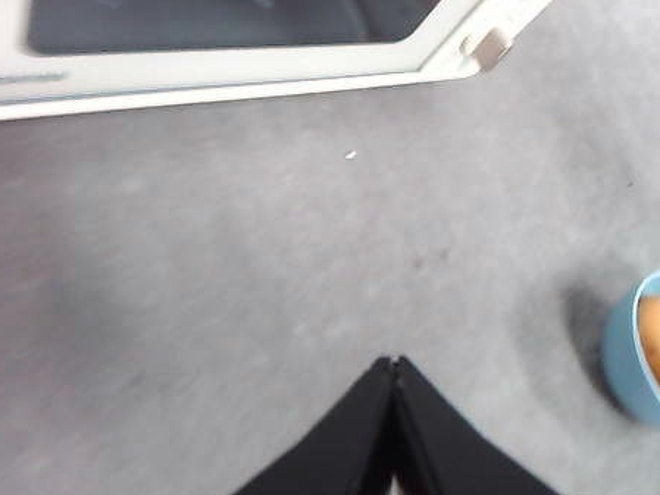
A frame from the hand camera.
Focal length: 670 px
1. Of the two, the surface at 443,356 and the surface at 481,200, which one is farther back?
The surface at 481,200.
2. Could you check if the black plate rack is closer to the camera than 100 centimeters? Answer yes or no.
No black plate rack visible.
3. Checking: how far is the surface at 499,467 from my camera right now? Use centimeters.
Roughly 8.5 centimeters.
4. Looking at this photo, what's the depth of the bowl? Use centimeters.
Roughly 43.9 centimeters.
